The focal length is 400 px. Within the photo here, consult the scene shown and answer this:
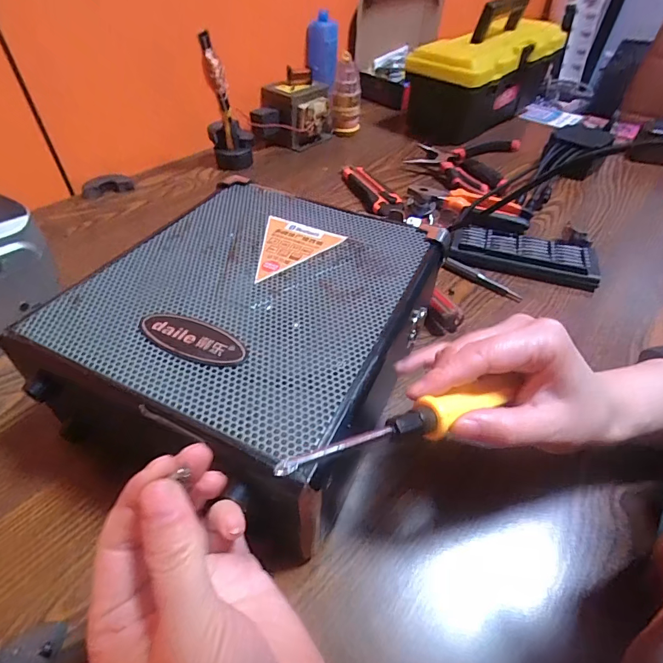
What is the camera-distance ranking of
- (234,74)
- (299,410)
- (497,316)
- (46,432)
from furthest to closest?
(234,74), (497,316), (46,432), (299,410)

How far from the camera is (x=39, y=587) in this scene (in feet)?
0.752

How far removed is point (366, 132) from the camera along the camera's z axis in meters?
0.720

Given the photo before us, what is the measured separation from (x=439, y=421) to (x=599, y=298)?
330 mm

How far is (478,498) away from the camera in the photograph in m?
0.279

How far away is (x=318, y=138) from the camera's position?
0.673 metres

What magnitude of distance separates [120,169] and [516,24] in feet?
2.255

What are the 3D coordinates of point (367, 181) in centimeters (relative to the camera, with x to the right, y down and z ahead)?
(5.2, -21.5, 57.9)

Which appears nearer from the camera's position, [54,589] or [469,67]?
[54,589]

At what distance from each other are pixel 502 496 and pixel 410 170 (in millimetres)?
492

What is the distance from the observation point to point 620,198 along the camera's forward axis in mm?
569

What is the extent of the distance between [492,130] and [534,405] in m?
0.647

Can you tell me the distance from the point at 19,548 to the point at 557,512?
340mm

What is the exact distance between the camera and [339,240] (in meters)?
0.316

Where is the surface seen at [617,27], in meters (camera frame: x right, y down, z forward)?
(0.790, -0.840, 1.115)

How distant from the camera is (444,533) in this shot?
263mm

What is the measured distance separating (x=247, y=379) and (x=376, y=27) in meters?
1.040

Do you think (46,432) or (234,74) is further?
(234,74)

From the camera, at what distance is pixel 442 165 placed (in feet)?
1.940

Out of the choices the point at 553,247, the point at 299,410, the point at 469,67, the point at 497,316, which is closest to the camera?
the point at 299,410

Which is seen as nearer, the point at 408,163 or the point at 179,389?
the point at 179,389

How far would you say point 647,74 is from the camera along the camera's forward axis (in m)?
0.971

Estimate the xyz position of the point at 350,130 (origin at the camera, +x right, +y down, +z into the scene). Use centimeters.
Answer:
(3.4, -35.0, 70.3)
